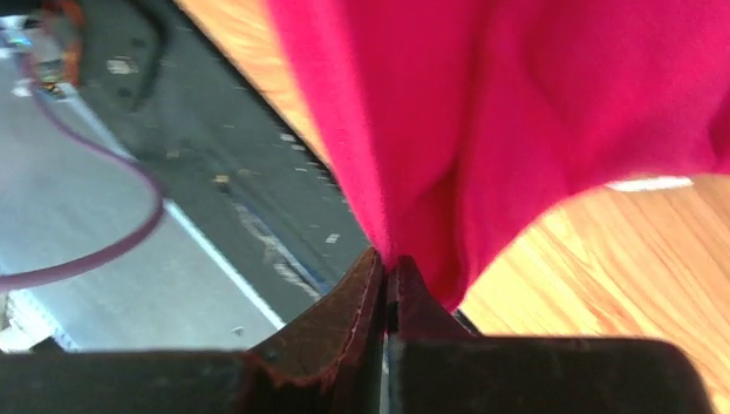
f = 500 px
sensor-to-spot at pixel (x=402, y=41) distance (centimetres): 16.6
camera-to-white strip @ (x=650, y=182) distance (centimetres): 17.2
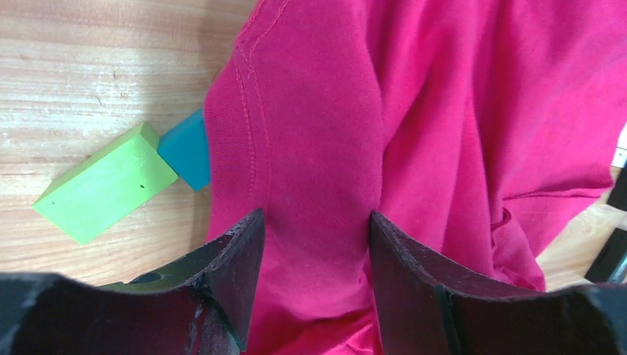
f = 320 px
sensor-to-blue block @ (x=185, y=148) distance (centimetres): 13.6
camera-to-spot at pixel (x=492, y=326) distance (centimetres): 5.0
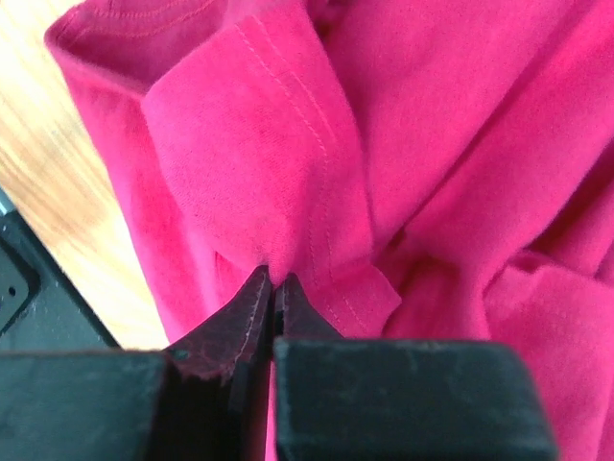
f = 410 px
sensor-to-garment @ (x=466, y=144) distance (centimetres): 13.9
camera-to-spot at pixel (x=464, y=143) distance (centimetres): 13.8
